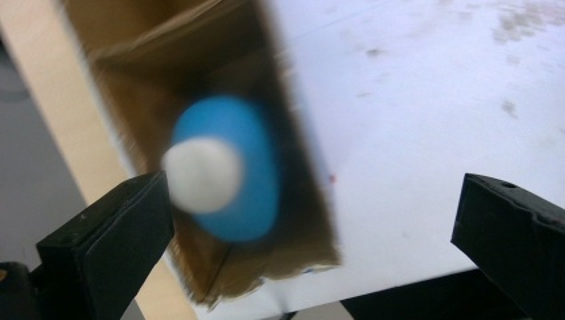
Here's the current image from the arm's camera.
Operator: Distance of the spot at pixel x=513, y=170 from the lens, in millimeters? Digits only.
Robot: 296
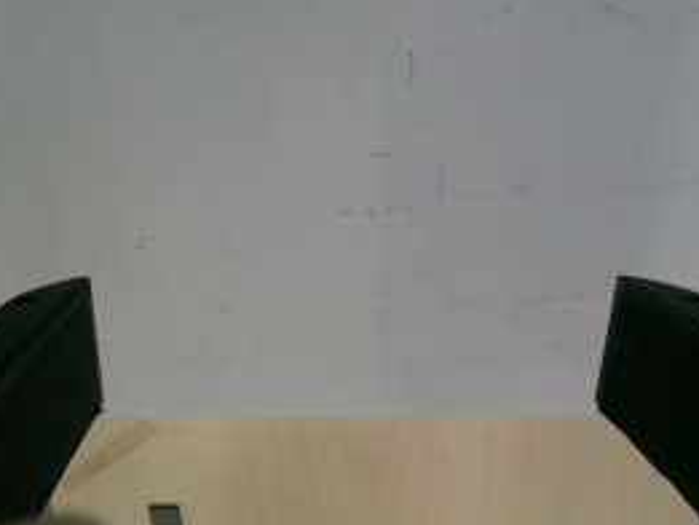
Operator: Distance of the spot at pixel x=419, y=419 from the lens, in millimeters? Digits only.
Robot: 346
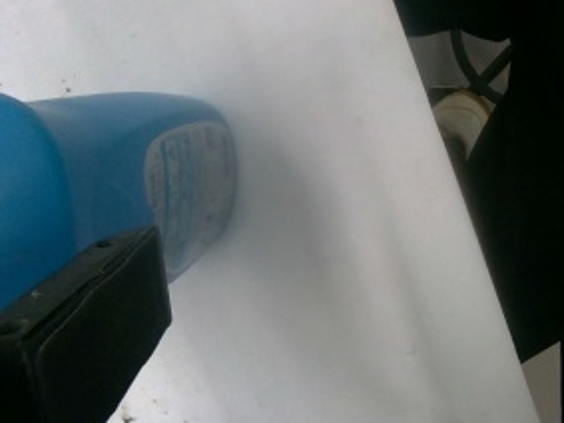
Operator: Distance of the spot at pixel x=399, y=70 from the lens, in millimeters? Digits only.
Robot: 235
